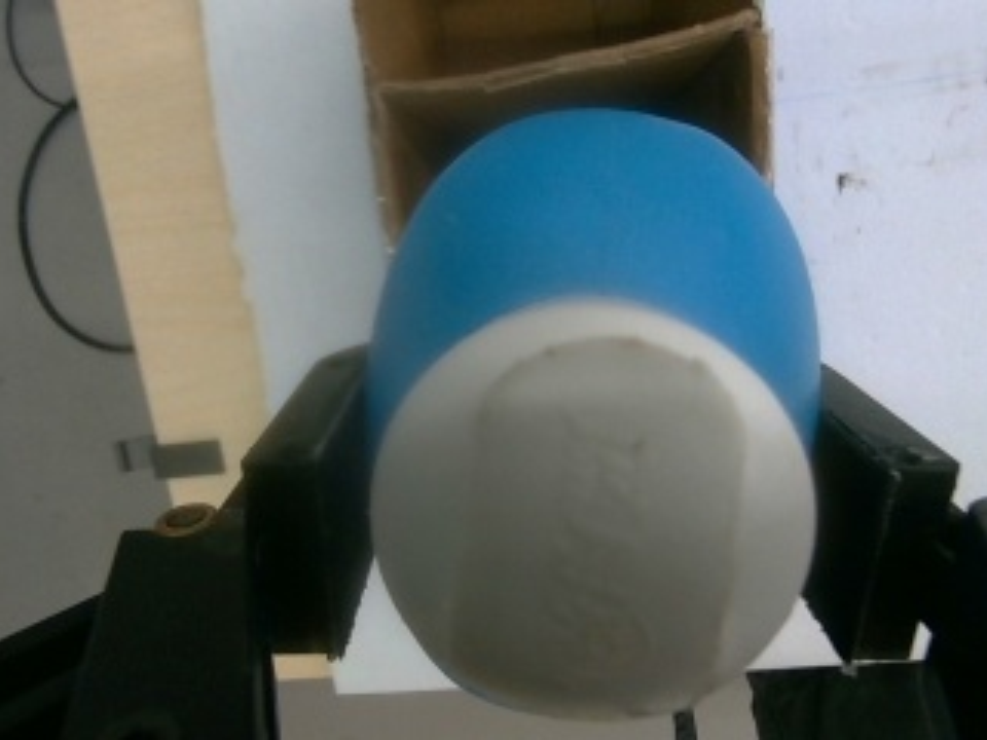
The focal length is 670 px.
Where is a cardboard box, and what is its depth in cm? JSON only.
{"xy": [596, 63], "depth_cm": 16.7}
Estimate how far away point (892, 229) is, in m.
0.317
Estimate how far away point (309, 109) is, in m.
0.335
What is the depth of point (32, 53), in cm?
102.1
